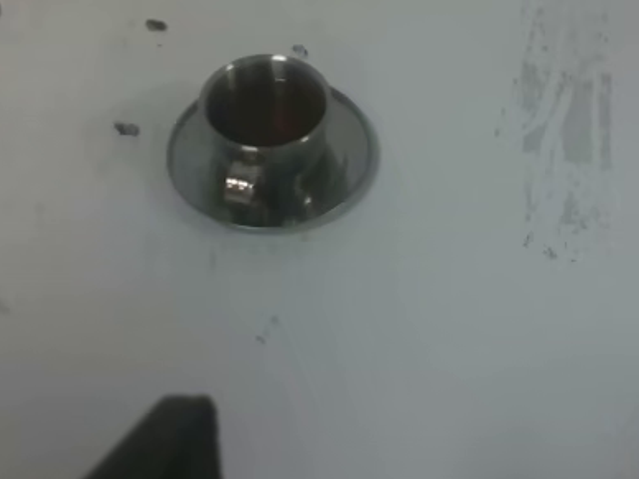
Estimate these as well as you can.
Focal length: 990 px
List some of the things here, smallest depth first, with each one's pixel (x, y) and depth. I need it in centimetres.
- metal cup: [265, 117], 45.6 cm
- metal saucer: [348, 167], 45.7 cm

